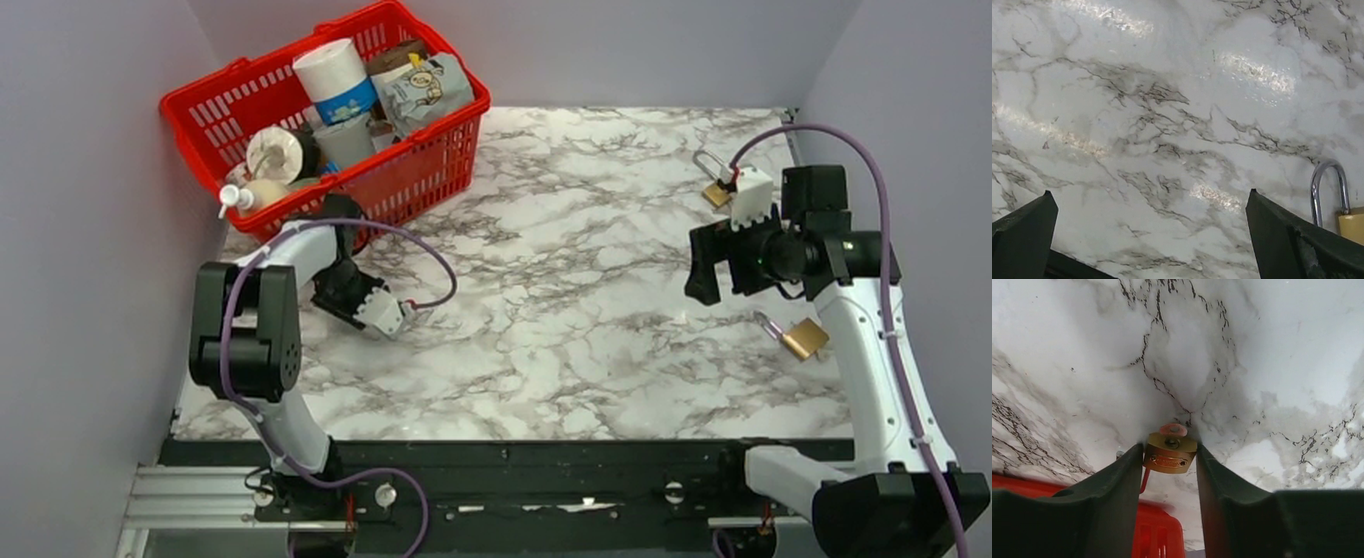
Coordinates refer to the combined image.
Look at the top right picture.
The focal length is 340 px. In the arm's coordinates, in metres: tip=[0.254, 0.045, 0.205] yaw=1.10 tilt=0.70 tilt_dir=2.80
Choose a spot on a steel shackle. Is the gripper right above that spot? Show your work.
Steel shackle: at (1328, 191)
Where the gripper would land: (1177, 141)
Error right in the picture ≈ 0.147 m
Error up in the picture ≈ -0.049 m
Picture right, in the arm's axes = (cos(yaw), sin(yaw)) = (cos(1.10), sin(1.10)) = (0.454, 0.891)
Picture up, in the arm's axes = (-sin(yaw), cos(yaw)) = (-0.891, 0.454)
Move = error right · picture right + error up · picture up = 0.147 · (0.454, 0.891) + (-0.049) · (-0.891, 0.454) = (0.110, 0.109) m
Target = tip + move = (0.254, 0.045) + (0.110, 0.109) = (0.364, 0.154) m
Length of the move = √(0.110² + 0.109²) = 0.155 m
Lined up (within 0.02 m)? 0.155 ≥ 0.02, so no
